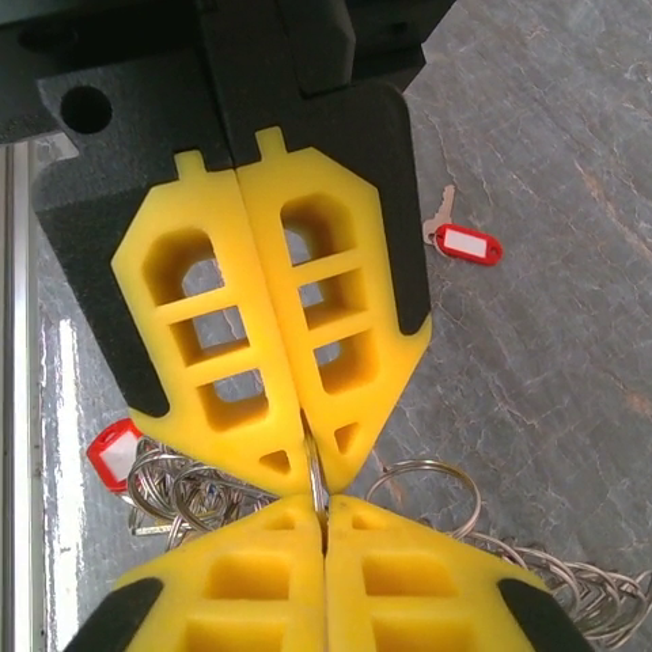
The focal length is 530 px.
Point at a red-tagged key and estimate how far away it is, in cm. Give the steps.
Position in the image: (463, 243)
Edges: (434, 234), (503, 255)
Apparent span = √((503 − 434)² + (255 − 234)²) = 72 px
Physical span ≈ 5.0 cm
Distance = focal length × physical span / apparent span = 530 × 5.0 / 72 = 36.8 cm
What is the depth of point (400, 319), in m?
0.09
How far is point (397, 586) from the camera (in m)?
0.07
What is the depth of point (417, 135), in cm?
39.6
